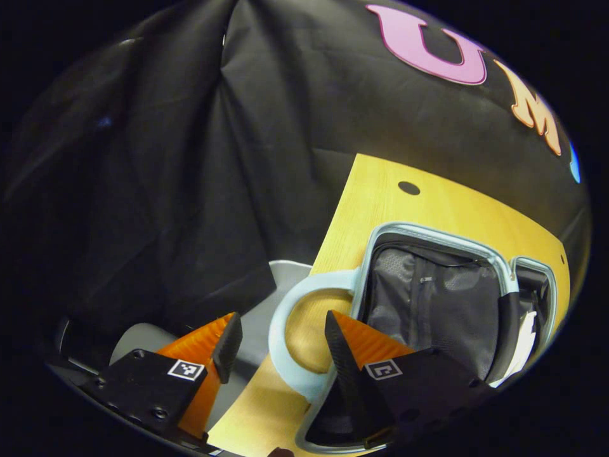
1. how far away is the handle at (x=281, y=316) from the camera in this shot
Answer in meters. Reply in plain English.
The handle at (x=281, y=316) is at a depth of 0.168 meters.
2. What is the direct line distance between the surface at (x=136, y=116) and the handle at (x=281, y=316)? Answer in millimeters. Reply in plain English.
Going straight from the surface at (x=136, y=116) to the handle at (x=281, y=316) covers 500 millimeters.
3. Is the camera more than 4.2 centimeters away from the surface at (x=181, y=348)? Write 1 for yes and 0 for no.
1
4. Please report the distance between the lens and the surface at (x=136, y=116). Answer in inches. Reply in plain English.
The range from the camera to the surface at (x=136, y=116) is 9.9 inches.
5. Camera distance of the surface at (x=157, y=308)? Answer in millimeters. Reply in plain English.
Relative to the camera, the surface at (x=157, y=308) sits at a depth of 508 millimeters.
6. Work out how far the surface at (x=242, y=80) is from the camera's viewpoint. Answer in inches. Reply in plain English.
Along the camera's viewing axis, the surface at (x=242, y=80) is 15.4 inches out.
